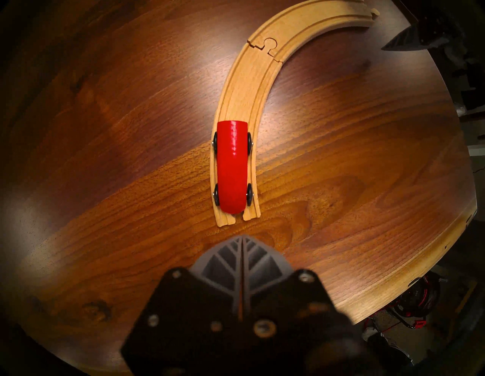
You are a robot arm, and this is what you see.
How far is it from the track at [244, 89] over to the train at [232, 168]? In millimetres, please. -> 75
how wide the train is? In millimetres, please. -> 24
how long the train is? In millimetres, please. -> 75
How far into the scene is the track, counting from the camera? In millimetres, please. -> 157
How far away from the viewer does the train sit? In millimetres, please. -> 139
